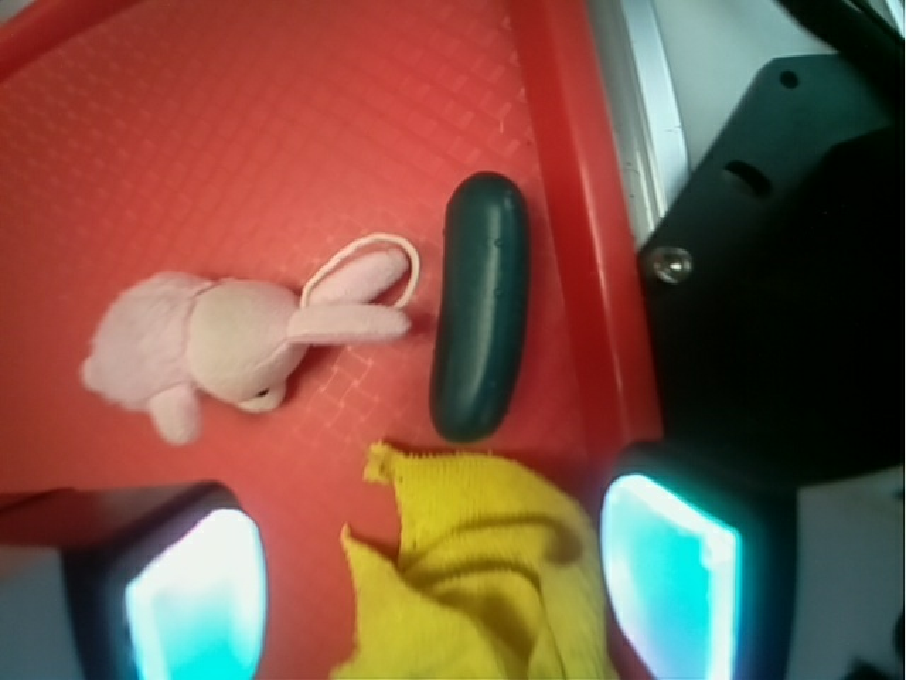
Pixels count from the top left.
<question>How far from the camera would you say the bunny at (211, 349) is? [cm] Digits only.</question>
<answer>12.5</answer>
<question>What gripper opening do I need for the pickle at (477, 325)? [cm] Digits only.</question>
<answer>2.3</answer>
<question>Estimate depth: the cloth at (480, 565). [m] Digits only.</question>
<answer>0.133</answer>
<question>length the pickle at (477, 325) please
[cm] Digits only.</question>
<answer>7.1</answer>
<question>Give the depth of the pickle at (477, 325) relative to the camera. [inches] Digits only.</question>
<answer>4.8</answer>
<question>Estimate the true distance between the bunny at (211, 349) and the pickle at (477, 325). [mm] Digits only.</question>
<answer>72</answer>
